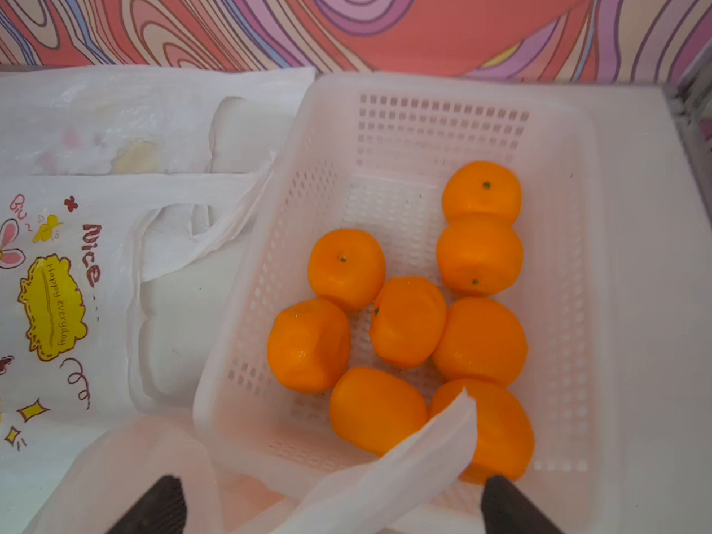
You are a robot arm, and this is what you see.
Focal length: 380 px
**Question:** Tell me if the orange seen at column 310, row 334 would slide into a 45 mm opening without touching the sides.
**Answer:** No.

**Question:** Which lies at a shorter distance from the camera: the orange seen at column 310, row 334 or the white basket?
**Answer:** orange

